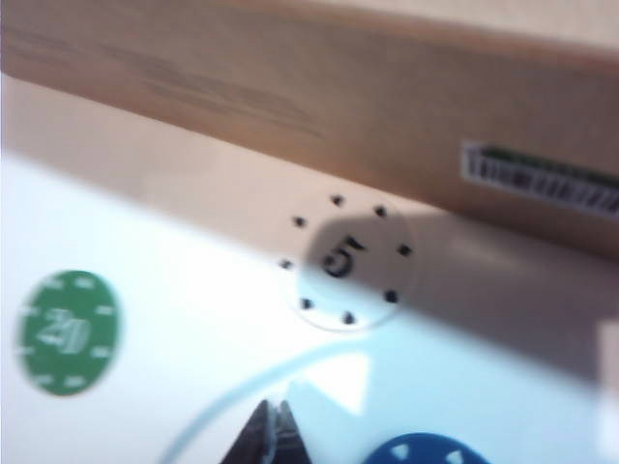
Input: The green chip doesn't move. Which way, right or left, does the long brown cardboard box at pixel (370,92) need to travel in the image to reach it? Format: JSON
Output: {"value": "left"}
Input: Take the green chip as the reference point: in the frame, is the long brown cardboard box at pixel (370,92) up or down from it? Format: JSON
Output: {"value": "up"}
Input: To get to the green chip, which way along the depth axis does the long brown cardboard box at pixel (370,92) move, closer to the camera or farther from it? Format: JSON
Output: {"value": "farther"}
